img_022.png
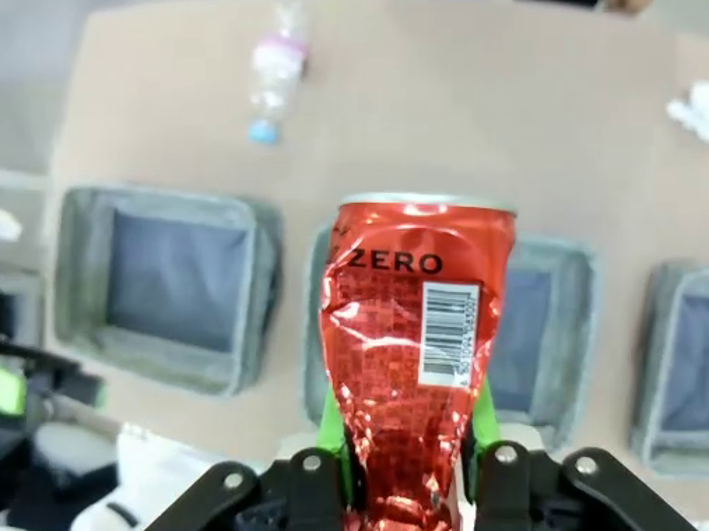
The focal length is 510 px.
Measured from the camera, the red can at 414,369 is 114 millimetres away.
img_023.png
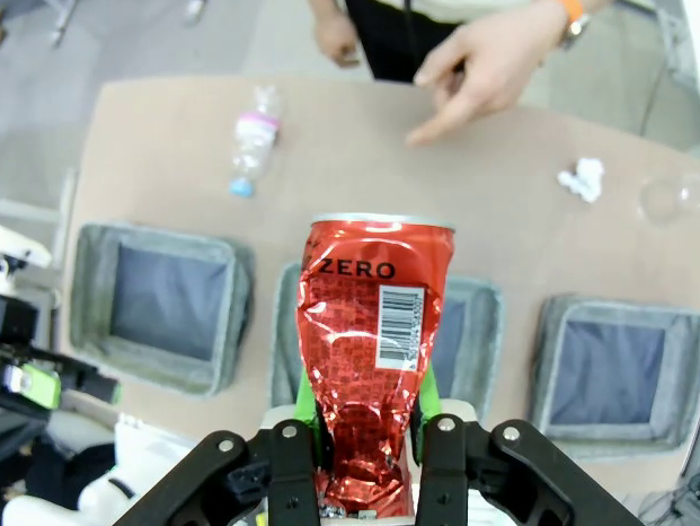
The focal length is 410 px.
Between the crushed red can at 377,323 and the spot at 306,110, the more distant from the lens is the spot at 306,110.
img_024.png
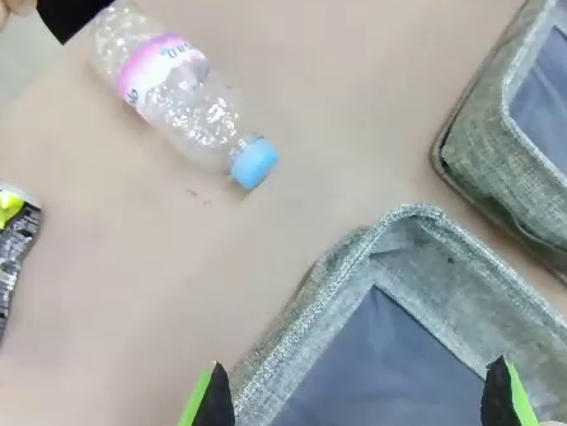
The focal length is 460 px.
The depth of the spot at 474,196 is 328 millimetres.
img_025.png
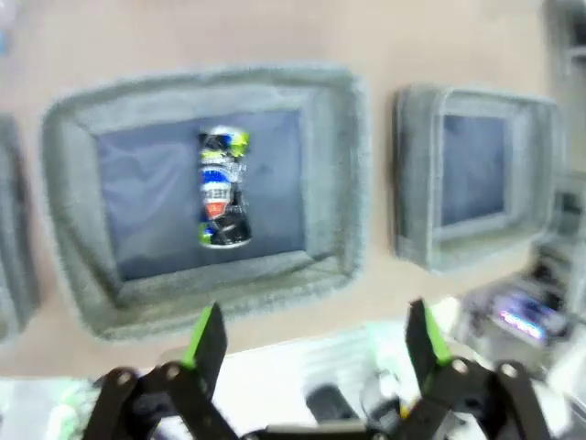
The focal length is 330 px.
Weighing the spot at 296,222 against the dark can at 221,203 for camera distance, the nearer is the dark can at 221,203.
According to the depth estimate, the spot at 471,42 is 392 millimetres from the camera.
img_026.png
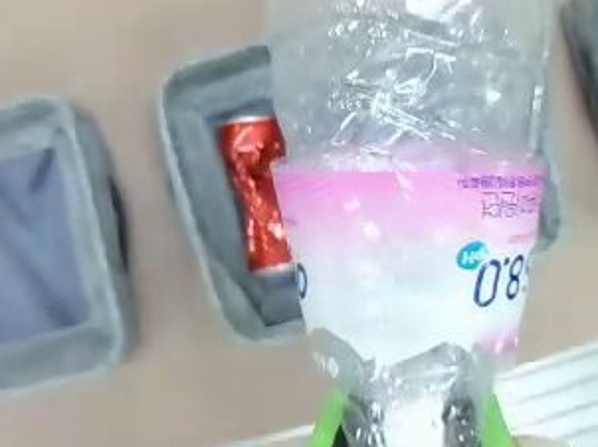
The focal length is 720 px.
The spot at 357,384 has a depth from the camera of 116 millimetres.
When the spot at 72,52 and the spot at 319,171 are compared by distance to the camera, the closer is the spot at 319,171.
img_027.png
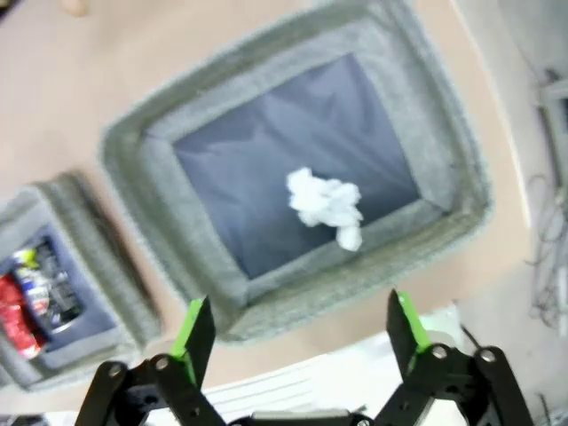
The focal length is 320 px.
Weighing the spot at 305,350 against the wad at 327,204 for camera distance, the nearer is the wad at 327,204.
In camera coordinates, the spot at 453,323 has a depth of 492 millimetres.
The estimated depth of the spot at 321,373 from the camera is 541 millimetres.
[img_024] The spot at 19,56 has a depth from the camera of 1340 millimetres.
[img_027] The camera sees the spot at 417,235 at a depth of 300 millimetres.
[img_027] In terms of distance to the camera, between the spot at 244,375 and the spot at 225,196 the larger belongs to the spot at 244,375.
